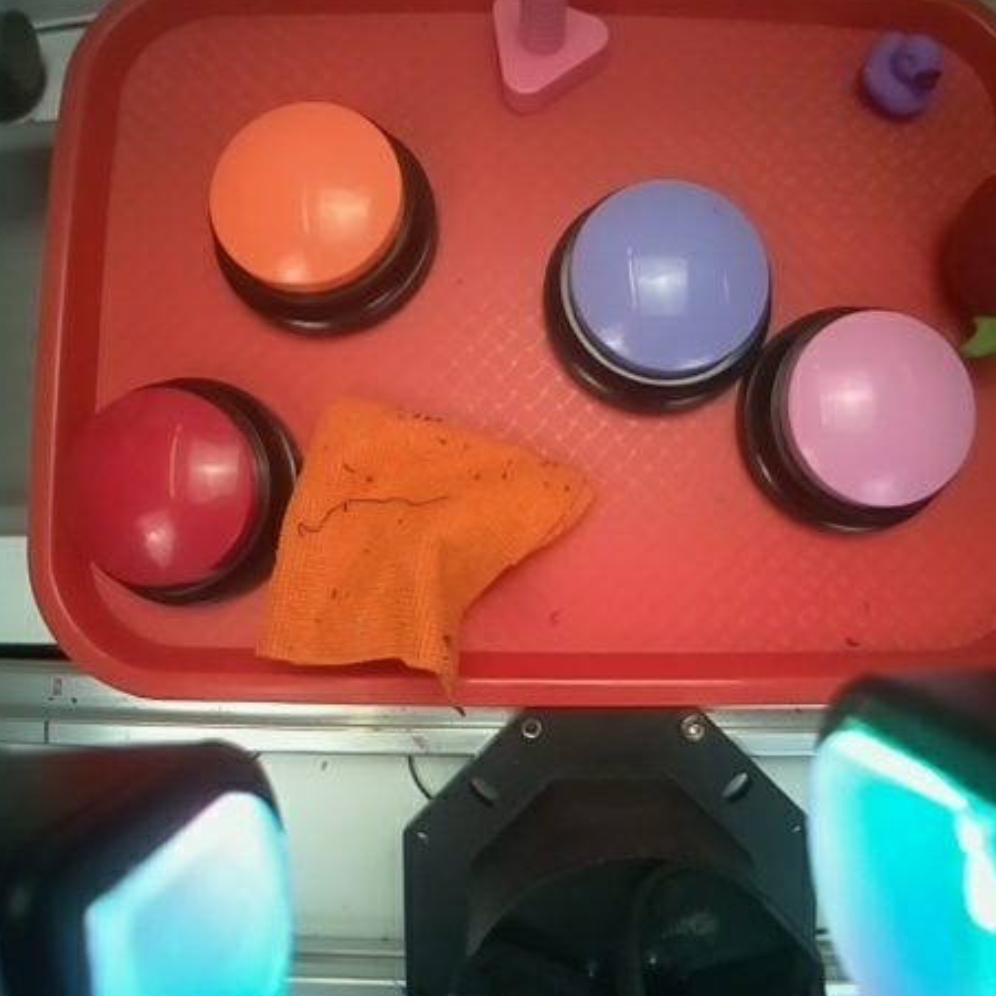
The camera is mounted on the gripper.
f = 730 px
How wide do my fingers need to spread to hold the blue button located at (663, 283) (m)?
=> I'd estimate 0.077 m.
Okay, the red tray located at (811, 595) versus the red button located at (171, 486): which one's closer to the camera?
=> Looks like the red button.
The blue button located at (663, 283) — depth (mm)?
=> It's roughly 259 mm from the lens.
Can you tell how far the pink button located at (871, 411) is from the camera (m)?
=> Approximately 0.260 m.
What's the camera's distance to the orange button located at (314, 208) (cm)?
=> 25.9 cm or so.
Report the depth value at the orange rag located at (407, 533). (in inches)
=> Roughly 10.3 in.
